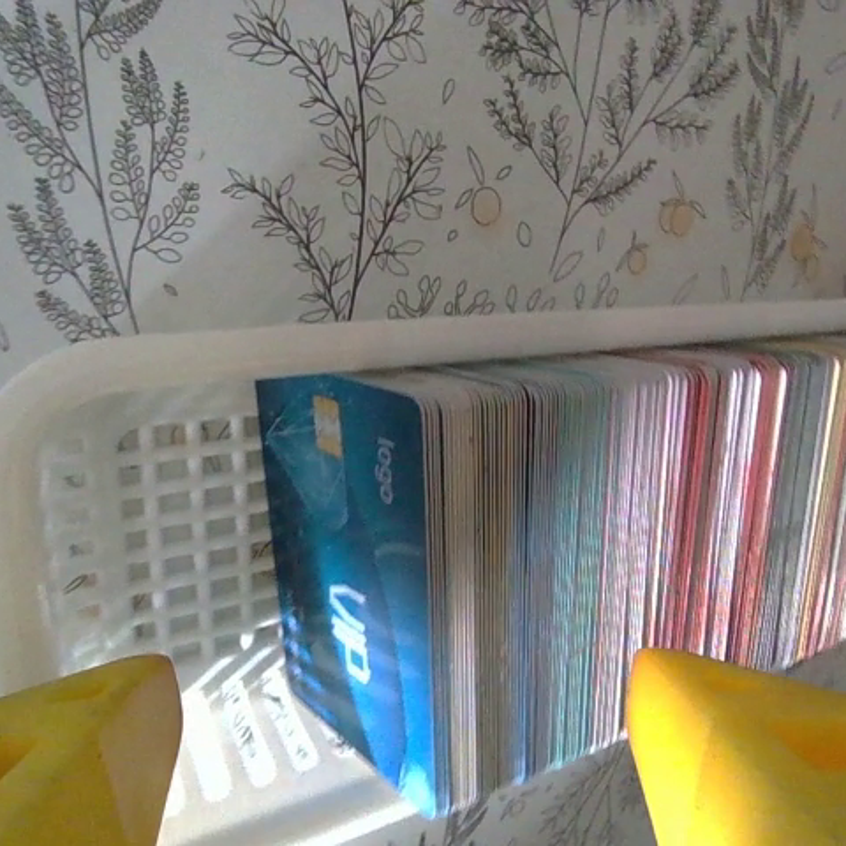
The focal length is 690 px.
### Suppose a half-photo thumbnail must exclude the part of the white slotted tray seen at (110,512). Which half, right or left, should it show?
Right.

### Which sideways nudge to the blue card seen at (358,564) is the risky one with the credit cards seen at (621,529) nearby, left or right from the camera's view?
Right.

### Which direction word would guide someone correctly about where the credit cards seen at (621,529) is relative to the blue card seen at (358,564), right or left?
Right.

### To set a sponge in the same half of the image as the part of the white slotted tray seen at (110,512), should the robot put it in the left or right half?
Left.

